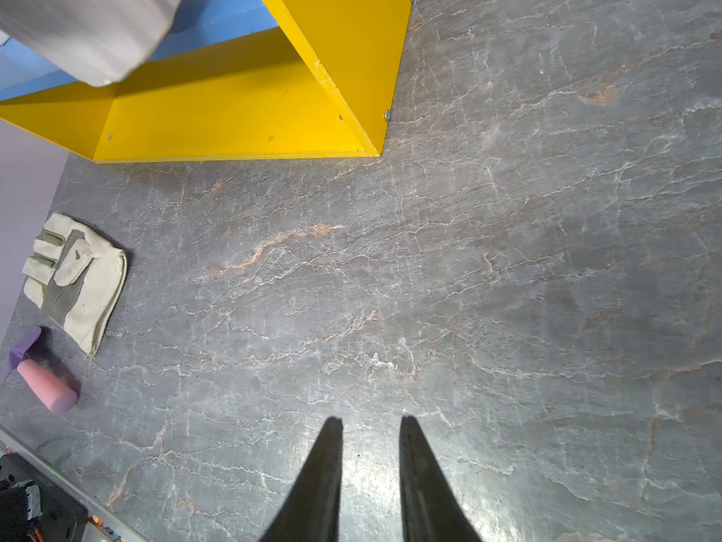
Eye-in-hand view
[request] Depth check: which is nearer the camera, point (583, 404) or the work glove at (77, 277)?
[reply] I'd say point (583, 404).
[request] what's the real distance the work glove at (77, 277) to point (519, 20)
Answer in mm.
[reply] I get 597 mm.
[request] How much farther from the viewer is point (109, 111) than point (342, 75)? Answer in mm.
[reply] Roughly 272 mm.
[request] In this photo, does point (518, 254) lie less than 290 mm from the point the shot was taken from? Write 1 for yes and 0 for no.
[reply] 1
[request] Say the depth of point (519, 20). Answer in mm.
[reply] It's roughly 249 mm from the lens.
